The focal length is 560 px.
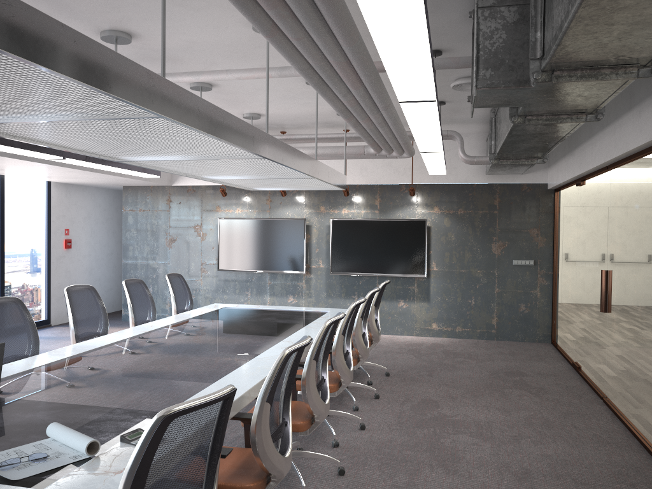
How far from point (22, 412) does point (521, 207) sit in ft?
25.6

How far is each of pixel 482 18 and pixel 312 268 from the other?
21.3ft

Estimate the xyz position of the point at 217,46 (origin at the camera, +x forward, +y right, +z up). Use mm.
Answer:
(5003, -962, 1752)

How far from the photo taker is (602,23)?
8.37ft

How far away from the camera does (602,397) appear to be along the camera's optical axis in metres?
5.89

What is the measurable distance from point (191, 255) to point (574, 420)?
708 centimetres

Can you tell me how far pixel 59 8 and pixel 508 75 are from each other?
10.7 ft

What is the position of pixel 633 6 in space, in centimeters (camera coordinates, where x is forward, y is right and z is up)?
(235, 128, 99)

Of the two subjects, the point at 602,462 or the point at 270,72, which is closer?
the point at 602,462

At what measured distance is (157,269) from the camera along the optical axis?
10449mm

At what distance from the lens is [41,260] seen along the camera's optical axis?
9.77 m

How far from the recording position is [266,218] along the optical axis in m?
9.83

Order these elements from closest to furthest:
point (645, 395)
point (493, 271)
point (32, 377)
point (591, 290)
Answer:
point (32, 377) → point (645, 395) → point (591, 290) → point (493, 271)

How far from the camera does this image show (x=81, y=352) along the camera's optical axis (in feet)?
14.6

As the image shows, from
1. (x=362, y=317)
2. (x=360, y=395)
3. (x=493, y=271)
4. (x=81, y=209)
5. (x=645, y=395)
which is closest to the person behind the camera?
(x=645, y=395)

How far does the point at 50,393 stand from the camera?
10.9ft

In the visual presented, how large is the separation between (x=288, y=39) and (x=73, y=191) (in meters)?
8.50

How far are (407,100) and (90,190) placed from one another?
368 inches

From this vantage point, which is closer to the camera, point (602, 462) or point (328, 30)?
point (328, 30)

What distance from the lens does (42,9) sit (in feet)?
13.8

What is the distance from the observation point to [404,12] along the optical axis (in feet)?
6.14

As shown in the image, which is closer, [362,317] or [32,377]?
[32,377]

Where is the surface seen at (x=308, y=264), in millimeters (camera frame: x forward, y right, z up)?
(9809, -304, -348)
